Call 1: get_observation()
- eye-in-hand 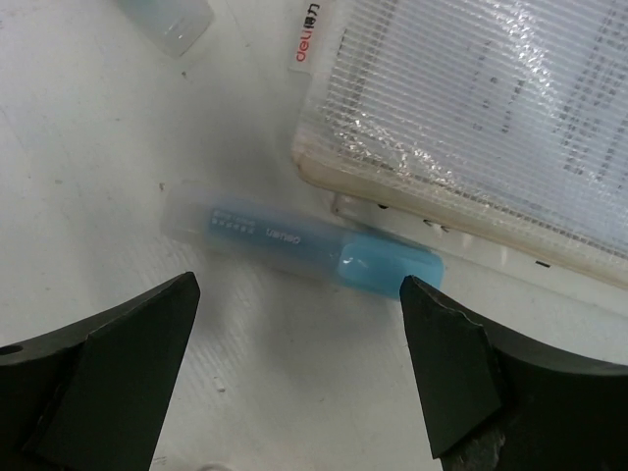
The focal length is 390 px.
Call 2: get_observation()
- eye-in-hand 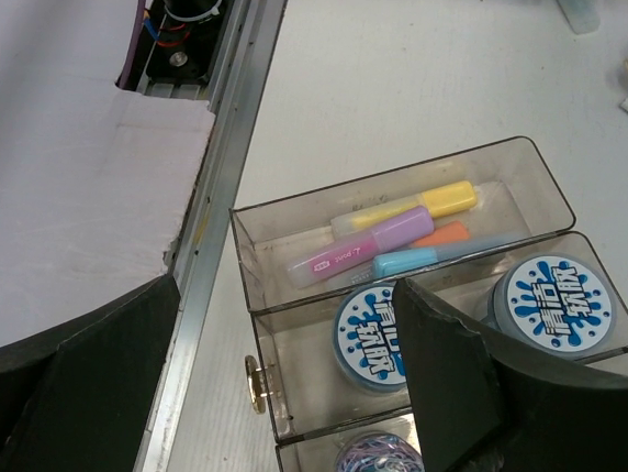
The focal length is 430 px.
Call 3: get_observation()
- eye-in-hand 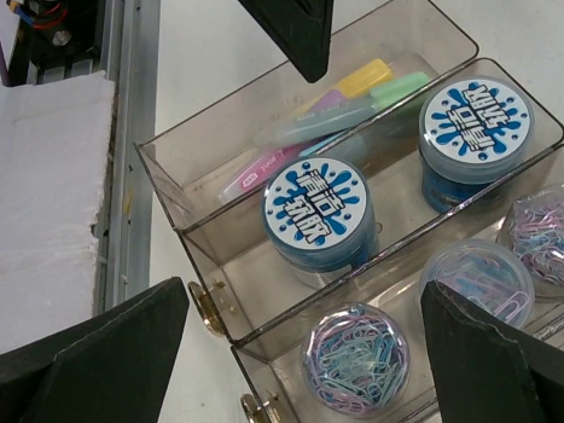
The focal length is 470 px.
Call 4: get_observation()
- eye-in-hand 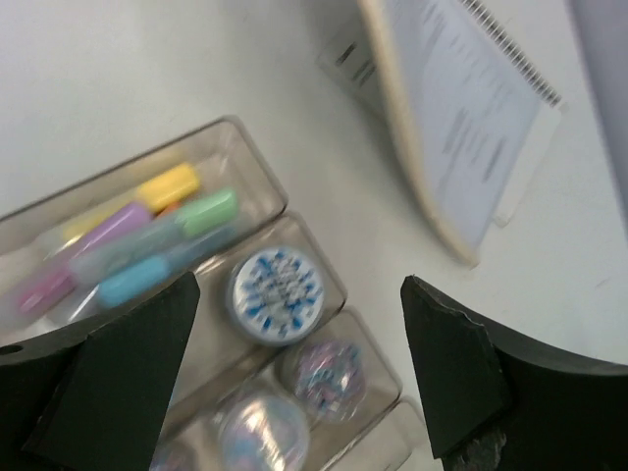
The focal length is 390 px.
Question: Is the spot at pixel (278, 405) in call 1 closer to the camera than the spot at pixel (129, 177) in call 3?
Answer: Yep.

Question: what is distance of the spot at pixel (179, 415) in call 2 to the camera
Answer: 0.322 meters.

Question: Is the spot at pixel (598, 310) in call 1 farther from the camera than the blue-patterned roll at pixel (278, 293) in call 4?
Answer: Nope.

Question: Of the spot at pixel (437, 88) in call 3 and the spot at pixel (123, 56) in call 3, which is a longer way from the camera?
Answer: The spot at pixel (123, 56) in call 3.

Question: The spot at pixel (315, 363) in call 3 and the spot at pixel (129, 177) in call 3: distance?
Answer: 0.250 meters.

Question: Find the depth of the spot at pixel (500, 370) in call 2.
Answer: 0.075 meters.

